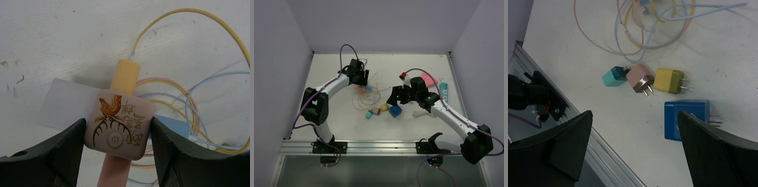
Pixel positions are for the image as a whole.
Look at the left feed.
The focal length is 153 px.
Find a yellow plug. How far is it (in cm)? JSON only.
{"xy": [126, 75], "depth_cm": 16.4}
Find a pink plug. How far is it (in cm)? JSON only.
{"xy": [113, 171], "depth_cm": 14.1}
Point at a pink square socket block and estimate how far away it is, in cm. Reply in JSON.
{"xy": [120, 124], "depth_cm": 13.3}
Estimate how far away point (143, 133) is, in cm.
13.2
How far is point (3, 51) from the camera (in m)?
0.20
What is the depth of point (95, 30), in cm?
20.6
